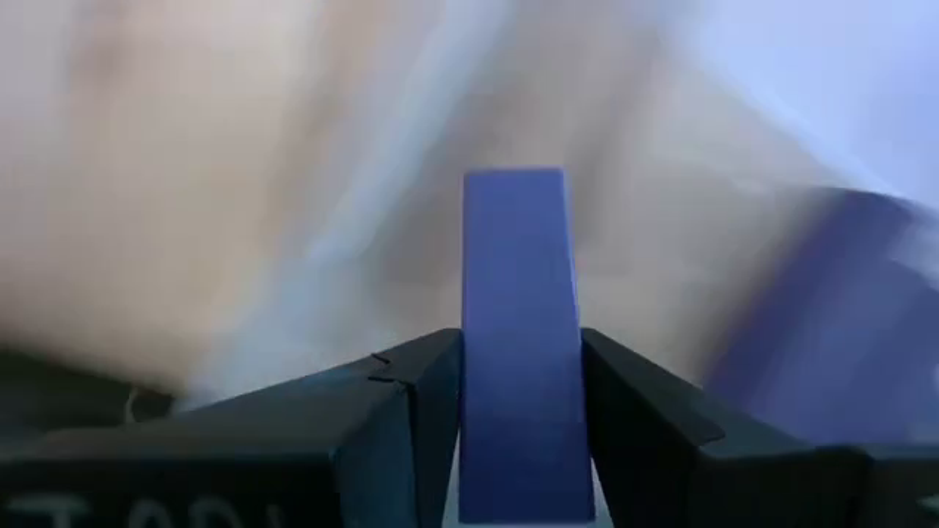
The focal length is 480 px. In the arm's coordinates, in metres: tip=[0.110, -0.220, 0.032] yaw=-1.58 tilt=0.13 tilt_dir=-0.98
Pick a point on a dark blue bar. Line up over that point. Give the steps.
Dark blue bar: pixel (517, 345)
Going straight down, the gripper lands at: (518, 351)
Gap right in the picture ≈ -0.003 m
Gap up in the picture ≈ 0.007 m
Picture right, in the arm's axes = (cos(yaw), sin(yaw)) = (cos(-1.58), sin(-1.58)) = (-0.009, -1.000)
Picture up, in the arm's axes = (-sin(yaw), cos(yaw)) = (1.000, -0.009)
Move = gap right × picture right + gap up × picture up = -0.003 × (-0.009, -1.000) + 0.007 × (1.000, -0.009) = (0.007, 0.003) m
Goal = tip + move = (0.110, -0.220) + (0.007, 0.003) = (0.117, -0.217) m
Length of the move = √(0.007² + 0.003²) = 0.008 m
Lined up before the move (within 0.02 m)? 0.008 < 0.02, so yes
